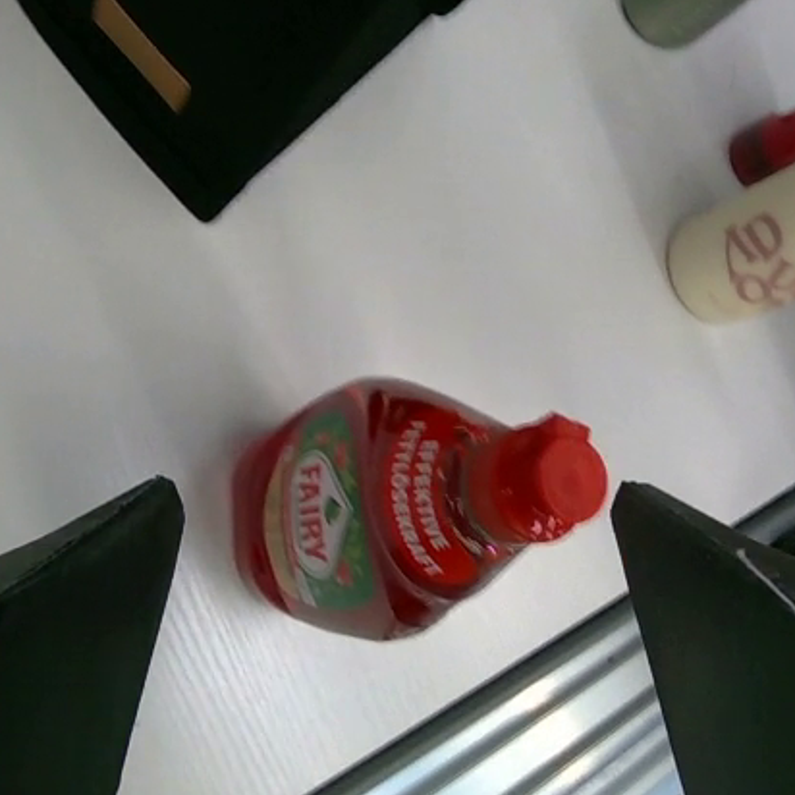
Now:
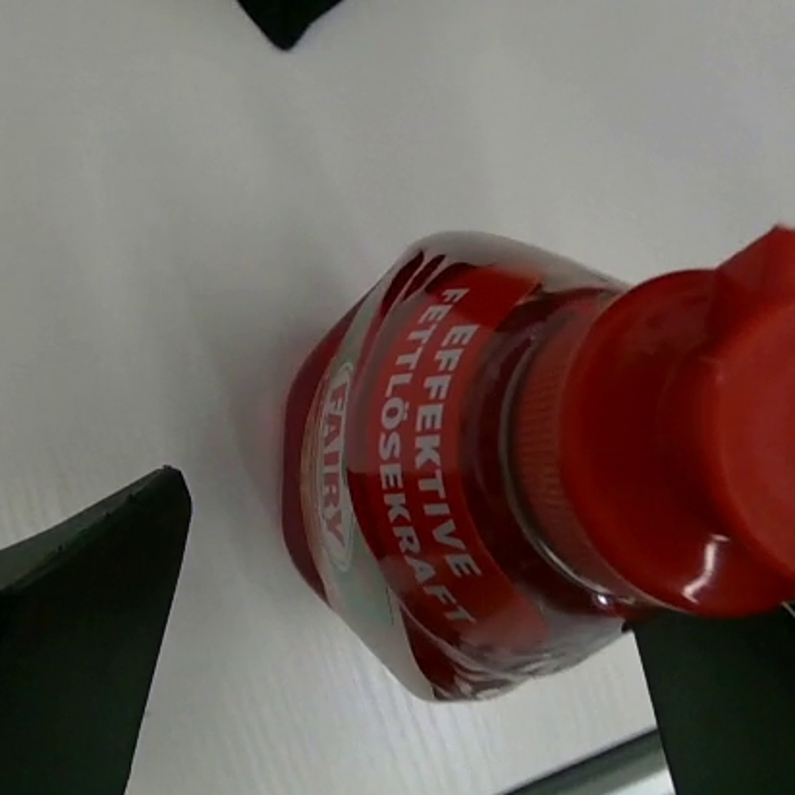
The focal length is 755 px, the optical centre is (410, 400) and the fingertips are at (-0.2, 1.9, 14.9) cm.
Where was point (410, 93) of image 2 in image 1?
[299, 253]
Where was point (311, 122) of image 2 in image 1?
[231, 275]
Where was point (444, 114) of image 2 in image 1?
[325, 269]
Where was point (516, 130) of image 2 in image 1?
[376, 280]
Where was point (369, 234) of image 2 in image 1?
[283, 357]
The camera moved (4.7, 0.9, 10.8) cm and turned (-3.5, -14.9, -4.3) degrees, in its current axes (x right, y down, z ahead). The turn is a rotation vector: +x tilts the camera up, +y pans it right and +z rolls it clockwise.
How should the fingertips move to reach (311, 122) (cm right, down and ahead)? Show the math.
In image 1: (231, 275)
Lens distortion: small
Without the rotation = (231, 275) rotated by (3.5, 14.9, 4.3) degrees = (441, 225)
Parallax in x = 441 - 311 = 130 px
Pixels from centre = 441 - 410 = 31 px
Depth = (focal length * move right - pixels from centre * move ahead) / parallax = (755 * 4.7 - 31 * 10.8) / 130 = (3548.5 - 334.8) / 130 = 3213.7 / 130 = 24.7 cm
Right of the camera = (x - centre x) * depth / focal length = (311 - 410) * 24.7 / 755 = -3.2 cm
Down from the camera = (y - centre y) * depth / focal length = (122 - 400) * 24.7 / 755 = -9.1 cm
From the fingertips = (right, down, depth) - fingertips = (-3.2, -9.1, 24.7) - (-0.2, 1.9, 14.9) = (-3.0, -11.0, 9.8) cm
Between the fingers? no
